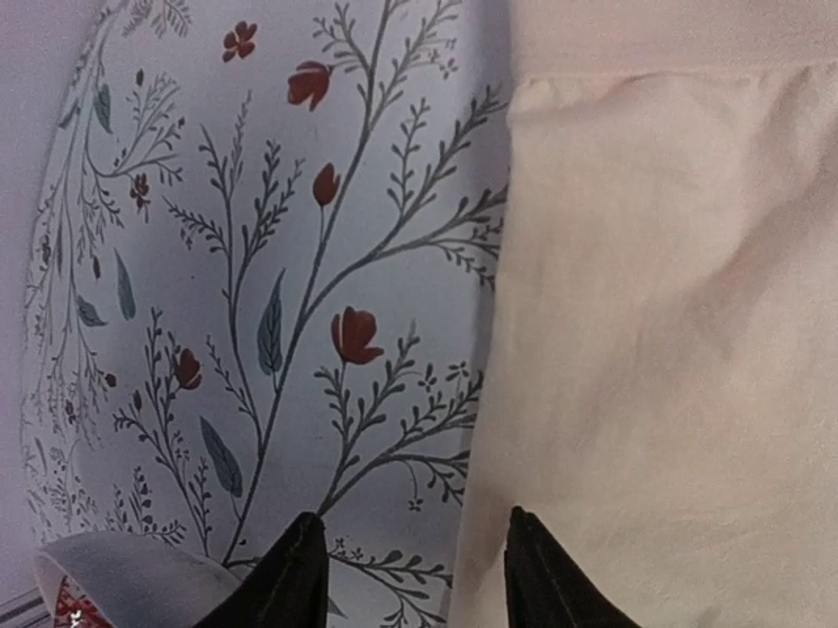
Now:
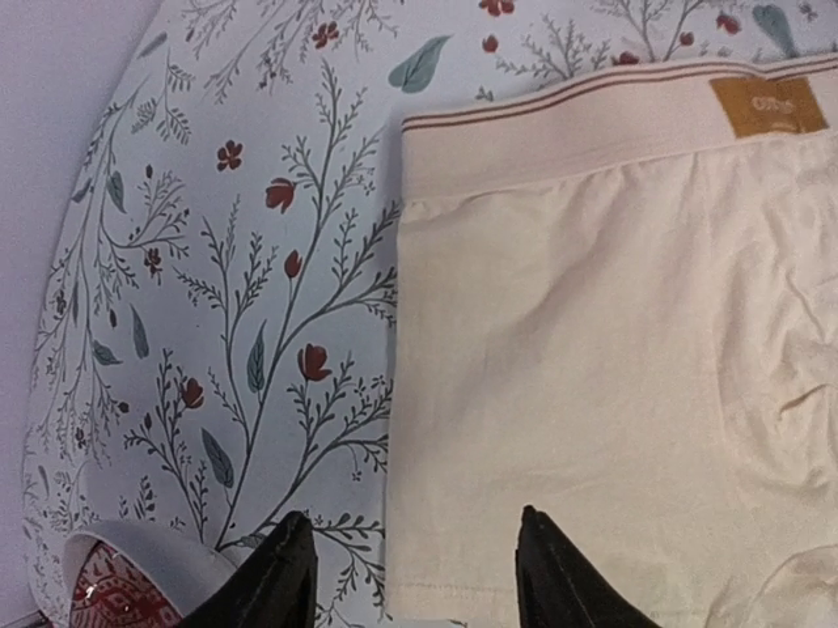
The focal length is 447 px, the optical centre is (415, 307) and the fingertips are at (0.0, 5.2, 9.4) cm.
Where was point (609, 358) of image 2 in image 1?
[822, 356]
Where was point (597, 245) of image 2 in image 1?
[821, 177]
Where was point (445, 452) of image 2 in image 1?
[558, 482]
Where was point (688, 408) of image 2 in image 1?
out of view
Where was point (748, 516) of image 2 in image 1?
out of view
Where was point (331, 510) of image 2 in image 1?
[376, 544]
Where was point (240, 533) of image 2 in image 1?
[252, 552]
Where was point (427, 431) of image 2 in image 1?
[532, 451]
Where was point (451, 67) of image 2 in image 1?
out of view
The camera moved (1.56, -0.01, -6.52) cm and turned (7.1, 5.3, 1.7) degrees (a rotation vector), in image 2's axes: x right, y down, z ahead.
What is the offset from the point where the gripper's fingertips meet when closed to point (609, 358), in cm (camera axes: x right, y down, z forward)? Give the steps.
In image 1: (822, 356)
Lens distortion: too large to triangulate
Estimated depth ≈ 14.5 cm
Right of the camera ≈ 6.8 cm
Down from the camera ≈ 1.8 cm
From the fingertips = (right, down, depth) - fingertips = (6.8, 1.8, 14.5) - (0.0, 5.2, 9.4) = (6.8, -3.4, 5.1) cm
Is that point where the fingertips would close? no
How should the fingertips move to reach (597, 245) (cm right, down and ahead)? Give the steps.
In image 1: (821, 177)
Lens distortion: too large to triangulate
Estimated depth ≈ 14.6 cm
Right of the camera ≈ 6.4 cm
Down from the camera ≈ -2.2 cm
From the fingertips = (right, down, depth) - fingertips = (6.4, -2.2, 14.6) - (0.0, 5.2, 9.4) = (6.4, -7.4, 5.2) cm
Is that point where the fingertips would close? no
